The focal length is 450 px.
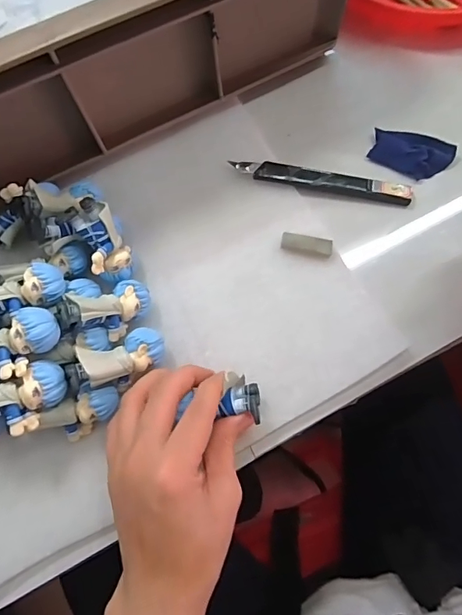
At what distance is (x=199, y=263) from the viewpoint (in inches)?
12.89

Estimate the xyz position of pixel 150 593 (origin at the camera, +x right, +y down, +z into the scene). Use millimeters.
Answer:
(-39, 137, 243)

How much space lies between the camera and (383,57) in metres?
0.370

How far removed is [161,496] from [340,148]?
0.282 metres

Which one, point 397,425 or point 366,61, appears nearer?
point 366,61

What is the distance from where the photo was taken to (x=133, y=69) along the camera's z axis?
29.6 centimetres

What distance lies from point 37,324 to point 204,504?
135 millimetres

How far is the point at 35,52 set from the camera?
242mm

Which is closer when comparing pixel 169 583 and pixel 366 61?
pixel 169 583

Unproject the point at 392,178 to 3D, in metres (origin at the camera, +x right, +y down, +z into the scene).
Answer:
(0.126, -0.102, 0.339)

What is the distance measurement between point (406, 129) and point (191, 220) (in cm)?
19.6

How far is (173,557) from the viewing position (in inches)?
9.43

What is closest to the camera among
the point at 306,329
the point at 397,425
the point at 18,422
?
the point at 18,422

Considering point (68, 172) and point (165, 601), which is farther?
point (68, 172)

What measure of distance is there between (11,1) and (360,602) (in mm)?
553

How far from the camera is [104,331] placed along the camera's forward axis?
0.298 m

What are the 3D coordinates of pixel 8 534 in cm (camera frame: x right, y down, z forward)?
(-13.6, 13.6, 30.1)

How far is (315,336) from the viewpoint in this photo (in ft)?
1.042

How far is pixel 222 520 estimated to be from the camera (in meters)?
0.259

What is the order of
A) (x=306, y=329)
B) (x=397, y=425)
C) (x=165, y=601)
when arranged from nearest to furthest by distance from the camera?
(x=165, y=601)
(x=306, y=329)
(x=397, y=425)

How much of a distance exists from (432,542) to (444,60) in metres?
0.468

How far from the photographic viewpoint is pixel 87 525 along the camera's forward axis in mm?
299

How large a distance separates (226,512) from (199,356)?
9.6 cm
